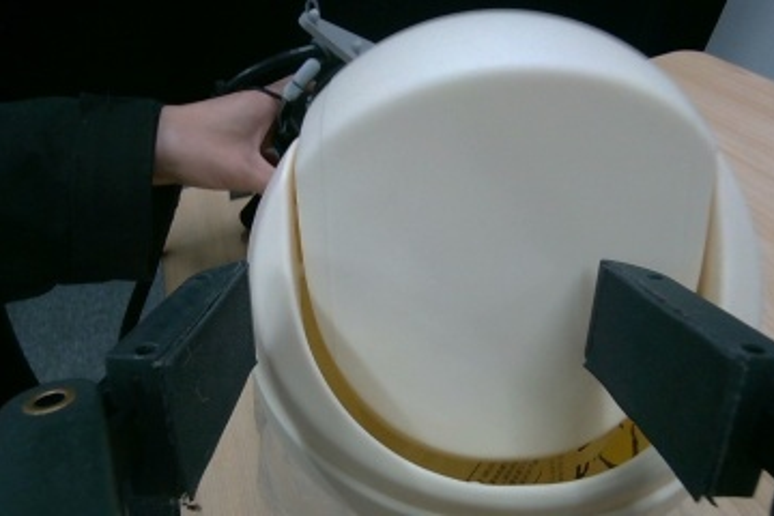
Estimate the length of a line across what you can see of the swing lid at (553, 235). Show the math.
Real size: about 9.1 cm
Opposite edges: (299, 235), (706, 235)
Size in the image = 706 - 299 = 407 px
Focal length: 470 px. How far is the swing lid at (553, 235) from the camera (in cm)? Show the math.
Depth = focal length * real size / size in the image = 470 * 9.1 / 407 = 10.5 cm
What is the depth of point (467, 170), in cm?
10.2
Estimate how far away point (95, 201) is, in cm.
24.6
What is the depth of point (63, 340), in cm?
112.5
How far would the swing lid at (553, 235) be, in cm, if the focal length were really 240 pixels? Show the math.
Depth = focal length * real size / size in the image = 240 * 9.1 / 407 = 5.4 cm
